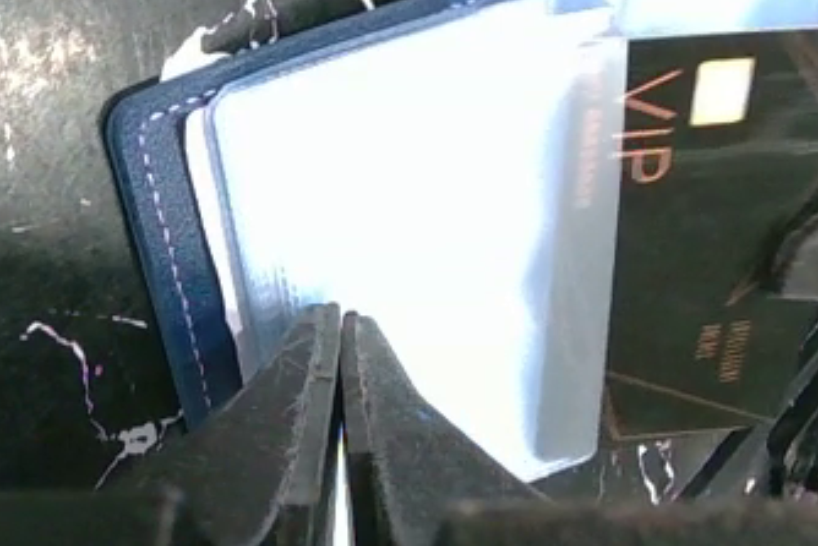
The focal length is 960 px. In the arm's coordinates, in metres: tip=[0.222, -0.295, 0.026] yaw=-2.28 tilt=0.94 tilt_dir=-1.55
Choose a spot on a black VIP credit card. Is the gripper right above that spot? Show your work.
Black VIP credit card: at (740, 121)
Going straight down, the gripper lands at: (281, 309)
Offset right in the picture ≈ 0.060 m
Offset up in the picture ≈ 0.030 m
Picture right, in the arm's axes = (cos(yaw), sin(yaw)) = (cos(-2.28), sin(-2.28)) = (-0.651, -0.759)
Picture up, in the arm's axes = (-sin(yaw), cos(yaw)) = (0.759, -0.651)
Move = offset right × picture right + offset up × picture up = 0.060 × (-0.651, -0.759) + 0.030 × (0.759, -0.651) = (-0.016, -0.065) m
Goal = tip + move = (0.222, -0.295) + (-0.016, -0.065) = (0.206, -0.360) m
Distance to move = √((-0.016)² + (-0.065)²) = 0.067 m
Lined up (within 0.02 m)? 0.067 ≥ 0.02, so no
